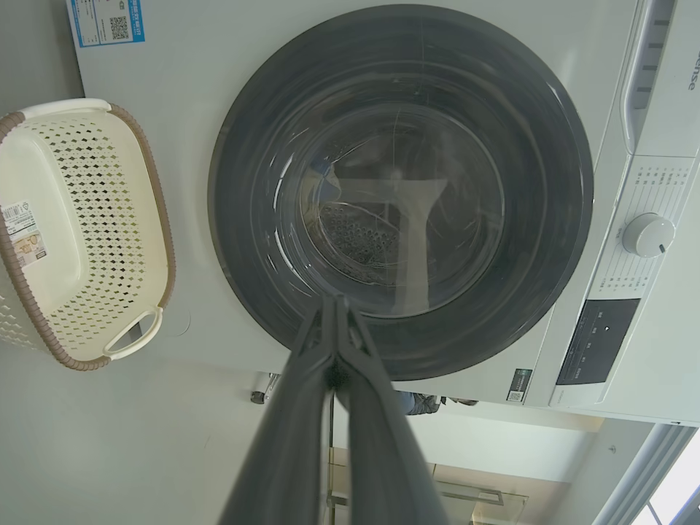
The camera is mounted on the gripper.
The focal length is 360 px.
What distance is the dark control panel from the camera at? Around 46.4 cm.
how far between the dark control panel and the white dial Around 15.6 cm.
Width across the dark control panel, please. Around 6.6 cm.
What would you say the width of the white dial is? Around 5.2 cm.
